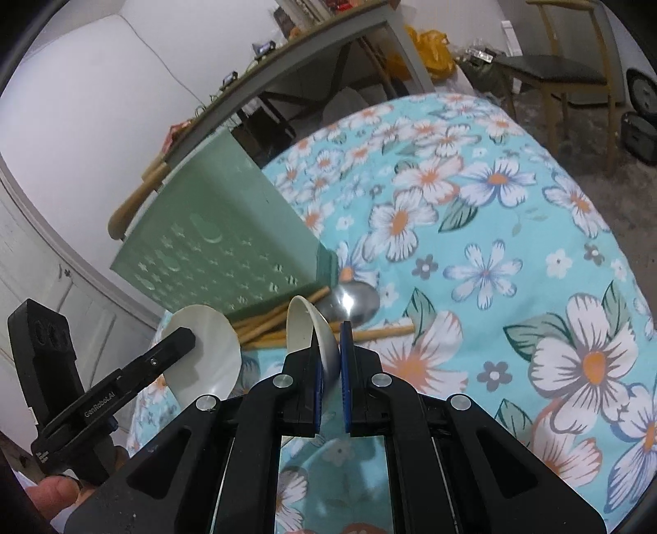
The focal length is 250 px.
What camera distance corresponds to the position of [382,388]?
75 millimetres

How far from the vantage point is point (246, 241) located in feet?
0.489

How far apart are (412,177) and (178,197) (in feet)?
0.614

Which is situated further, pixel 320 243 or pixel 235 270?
pixel 320 243

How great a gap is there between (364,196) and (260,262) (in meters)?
0.125

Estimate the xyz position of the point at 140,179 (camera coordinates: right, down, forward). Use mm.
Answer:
(-1333, -621, 1258)

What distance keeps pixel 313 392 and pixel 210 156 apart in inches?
4.83

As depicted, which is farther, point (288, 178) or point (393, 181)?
point (288, 178)

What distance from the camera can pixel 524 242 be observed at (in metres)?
0.121

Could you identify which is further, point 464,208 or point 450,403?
point 464,208

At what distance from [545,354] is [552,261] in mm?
54

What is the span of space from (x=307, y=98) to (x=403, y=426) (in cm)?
175.6

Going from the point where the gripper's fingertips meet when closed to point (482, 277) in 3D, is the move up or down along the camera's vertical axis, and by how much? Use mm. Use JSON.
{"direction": "up", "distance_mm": 32}

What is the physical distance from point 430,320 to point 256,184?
0.135 m

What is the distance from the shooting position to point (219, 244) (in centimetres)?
15.0

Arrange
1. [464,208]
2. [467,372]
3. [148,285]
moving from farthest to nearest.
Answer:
[148,285] > [464,208] > [467,372]

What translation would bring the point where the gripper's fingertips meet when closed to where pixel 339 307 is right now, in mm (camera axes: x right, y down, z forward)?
(2, -10, 51)

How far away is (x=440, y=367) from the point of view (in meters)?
0.118

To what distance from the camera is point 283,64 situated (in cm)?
47.5

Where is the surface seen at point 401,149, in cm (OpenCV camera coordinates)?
(7.4, -13.6, 25.4)

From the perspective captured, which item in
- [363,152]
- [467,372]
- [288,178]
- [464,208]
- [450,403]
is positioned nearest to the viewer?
[450,403]

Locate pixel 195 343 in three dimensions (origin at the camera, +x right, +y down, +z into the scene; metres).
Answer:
(-0.104, 0.054, 0.161)

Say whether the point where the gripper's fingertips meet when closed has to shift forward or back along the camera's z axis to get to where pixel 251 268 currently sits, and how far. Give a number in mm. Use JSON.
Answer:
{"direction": "forward", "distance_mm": 39}

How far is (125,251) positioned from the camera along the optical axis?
0.151m

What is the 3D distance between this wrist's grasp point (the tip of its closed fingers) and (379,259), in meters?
0.076

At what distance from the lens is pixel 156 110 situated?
133.2cm

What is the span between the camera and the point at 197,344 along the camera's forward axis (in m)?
0.161
